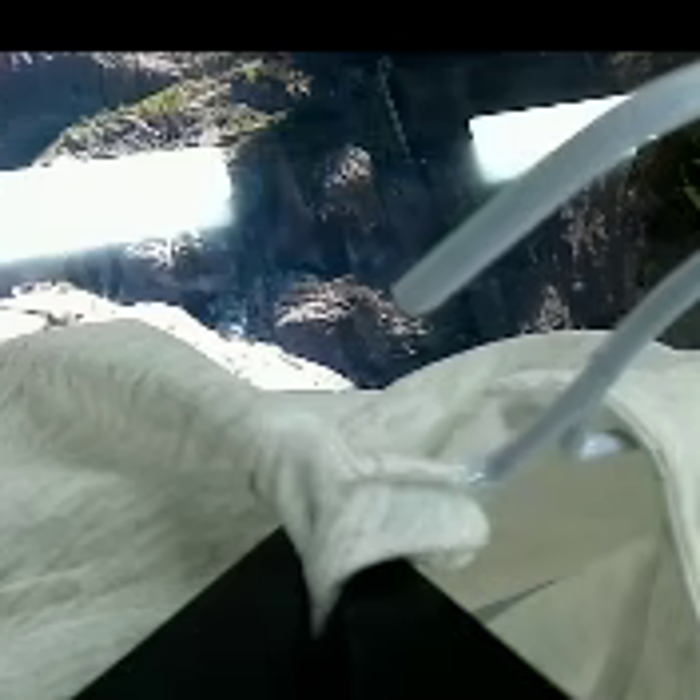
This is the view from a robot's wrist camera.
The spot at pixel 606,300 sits 30.0 inches from the camera.
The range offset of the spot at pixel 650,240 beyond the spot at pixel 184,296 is 8.3 inches.
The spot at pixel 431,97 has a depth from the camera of 28.6 inches.
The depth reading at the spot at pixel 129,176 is 23.4 inches.
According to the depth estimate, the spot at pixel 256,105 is 25.7 inches from the camera.
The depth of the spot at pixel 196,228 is 23.9 inches.
